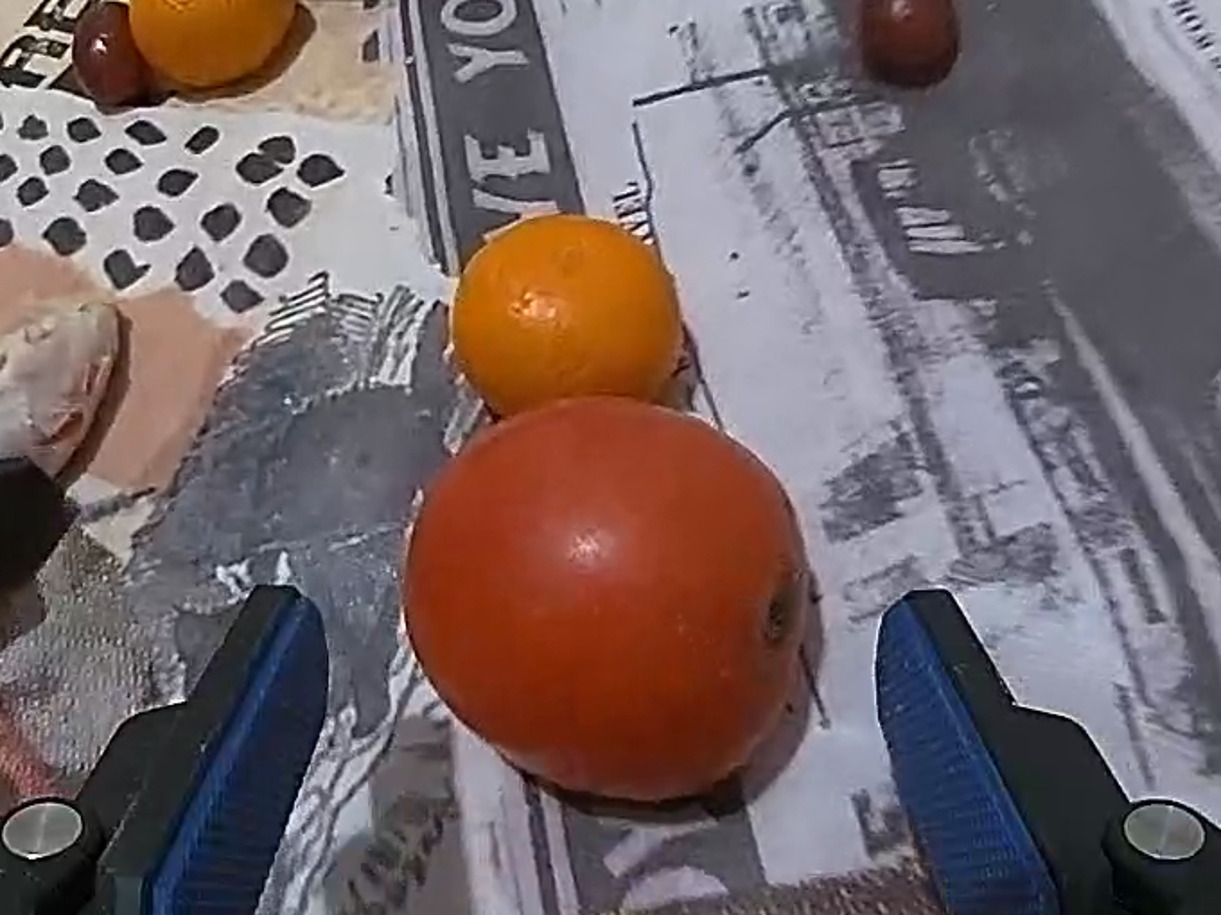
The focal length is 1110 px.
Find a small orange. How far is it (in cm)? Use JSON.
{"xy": [561, 300], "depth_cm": 15.6}
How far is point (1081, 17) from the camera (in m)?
0.203
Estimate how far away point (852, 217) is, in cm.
18.5
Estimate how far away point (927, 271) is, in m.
0.175
